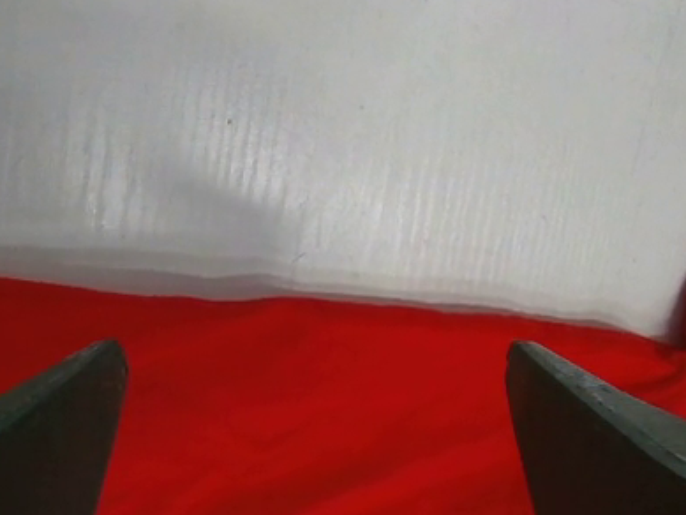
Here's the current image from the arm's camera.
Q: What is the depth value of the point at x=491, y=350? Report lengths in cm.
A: About 23.5 centimeters.
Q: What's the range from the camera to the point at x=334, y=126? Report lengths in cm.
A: Estimated at 19.3 centimeters.
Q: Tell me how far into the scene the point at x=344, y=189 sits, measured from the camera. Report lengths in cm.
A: Roughly 19.9 centimeters from the viewpoint.
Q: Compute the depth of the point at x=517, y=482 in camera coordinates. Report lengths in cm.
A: 25.9 centimeters, roughly.
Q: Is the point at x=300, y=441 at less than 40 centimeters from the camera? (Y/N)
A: Y
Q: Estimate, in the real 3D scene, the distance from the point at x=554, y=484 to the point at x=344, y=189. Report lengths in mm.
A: Looks like 105 millimeters.
